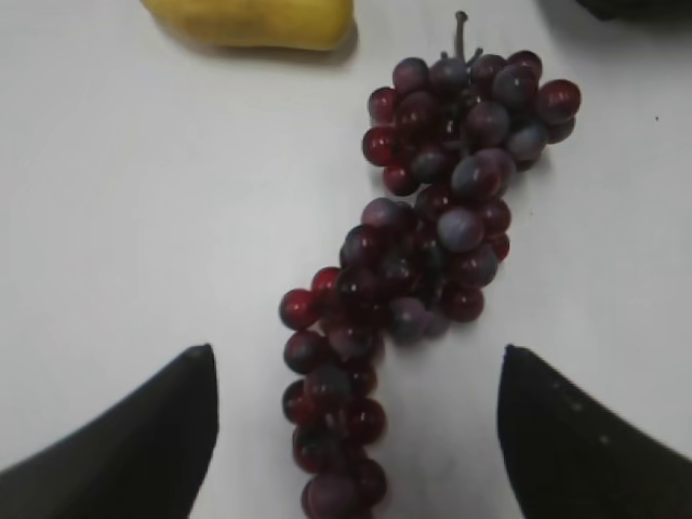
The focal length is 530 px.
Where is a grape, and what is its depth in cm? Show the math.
Pixel: (460, 227)
Edge pixels: (437, 230), (482, 230)
Size in the image = 482 − 437 = 45 px
Real size ≈ 2.0 cm
Depth = focal length × real size / size in the image = 530 × 2.0 / 45 = 23.6 cm
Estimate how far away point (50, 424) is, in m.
0.268
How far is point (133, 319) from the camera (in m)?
0.278
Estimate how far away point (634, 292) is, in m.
0.289
